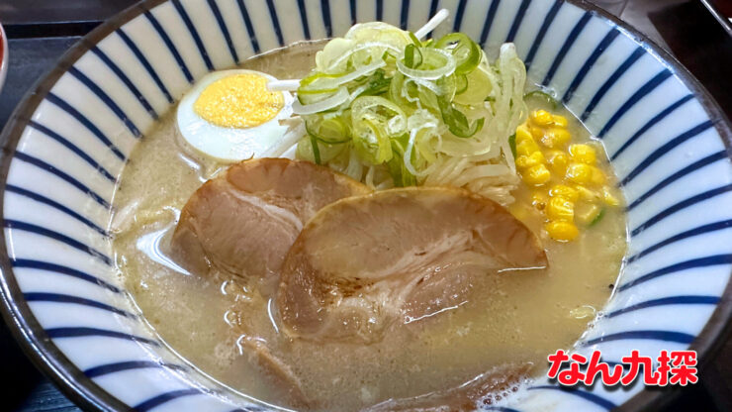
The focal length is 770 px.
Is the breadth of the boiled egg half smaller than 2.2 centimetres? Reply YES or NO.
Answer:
NO
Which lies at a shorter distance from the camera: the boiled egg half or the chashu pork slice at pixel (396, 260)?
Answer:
the chashu pork slice
